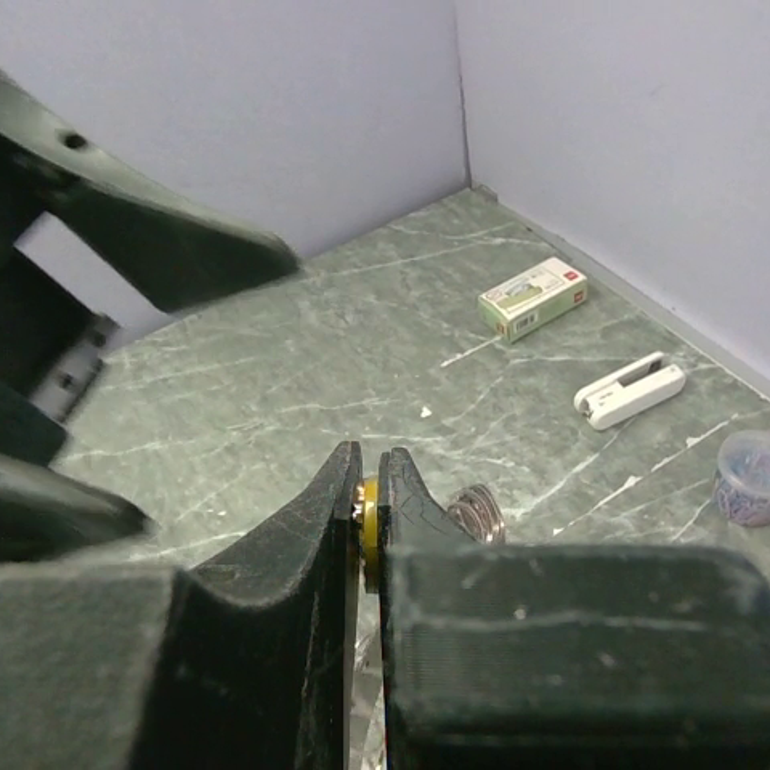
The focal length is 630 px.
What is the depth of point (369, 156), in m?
0.84
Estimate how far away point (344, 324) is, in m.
0.76
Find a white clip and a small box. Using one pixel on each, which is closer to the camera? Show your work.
White clip: at (650, 380), depth ≈ 59.4 cm
Small box: at (546, 289), depth ≈ 69.0 cm
Depths: 59.4 < 69.0
Closer to the camera: white clip
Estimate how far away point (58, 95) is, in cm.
61.9
